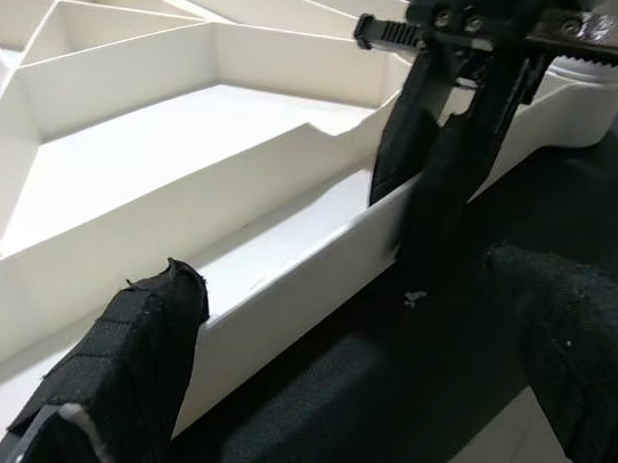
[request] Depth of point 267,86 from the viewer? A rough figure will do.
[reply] approximately 270 millimeters
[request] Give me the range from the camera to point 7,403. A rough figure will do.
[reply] approximately 124 millimeters
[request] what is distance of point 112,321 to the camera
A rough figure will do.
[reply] approximately 75 millimeters
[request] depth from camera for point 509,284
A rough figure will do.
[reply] approximately 96 millimeters
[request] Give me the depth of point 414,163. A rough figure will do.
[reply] approximately 161 millimeters
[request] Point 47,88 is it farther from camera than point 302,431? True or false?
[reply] true
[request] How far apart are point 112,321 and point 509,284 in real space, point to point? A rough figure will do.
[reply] approximately 76 millimeters
